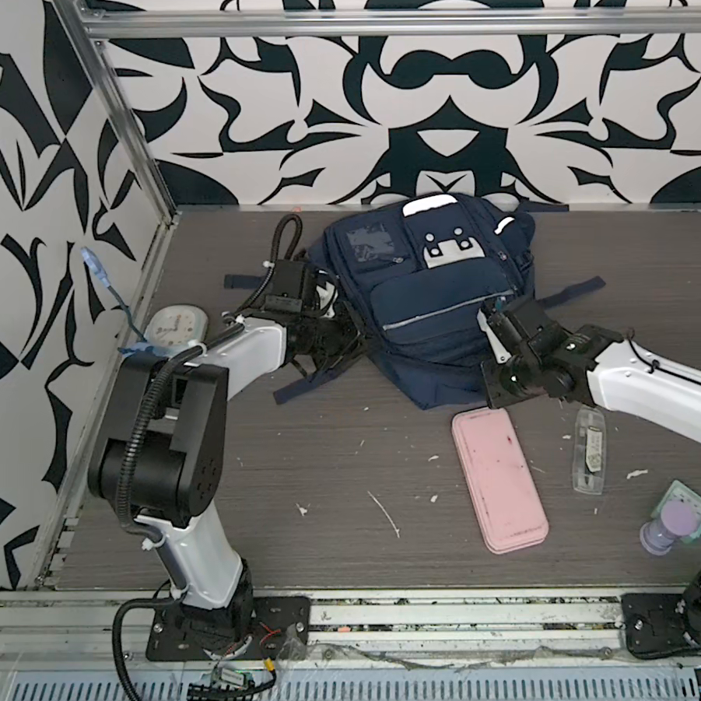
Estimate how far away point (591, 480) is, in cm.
87.5
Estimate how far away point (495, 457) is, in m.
0.875
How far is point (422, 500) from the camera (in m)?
0.865
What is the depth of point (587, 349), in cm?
63.5
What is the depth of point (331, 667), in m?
0.729
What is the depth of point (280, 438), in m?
0.925
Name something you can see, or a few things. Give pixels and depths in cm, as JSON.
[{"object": "white slotted cable duct", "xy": [599, 685], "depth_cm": 72.3}, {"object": "clear plastic pen box", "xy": [589, 424], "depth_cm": 92.8}]
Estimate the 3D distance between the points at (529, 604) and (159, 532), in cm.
50.3
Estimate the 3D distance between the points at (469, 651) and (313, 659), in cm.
19.5
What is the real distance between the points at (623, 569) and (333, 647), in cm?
39.9
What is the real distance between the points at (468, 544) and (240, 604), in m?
0.314
